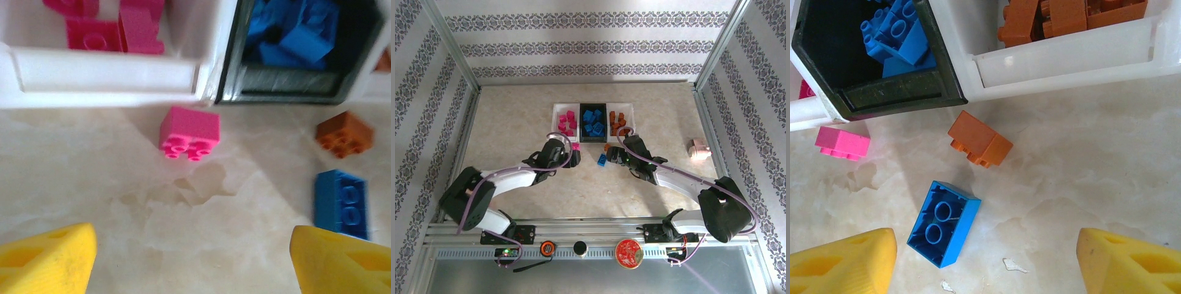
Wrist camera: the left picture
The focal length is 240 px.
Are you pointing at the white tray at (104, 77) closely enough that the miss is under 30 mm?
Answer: nope
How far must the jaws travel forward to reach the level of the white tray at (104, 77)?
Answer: approx. 6.0 cm
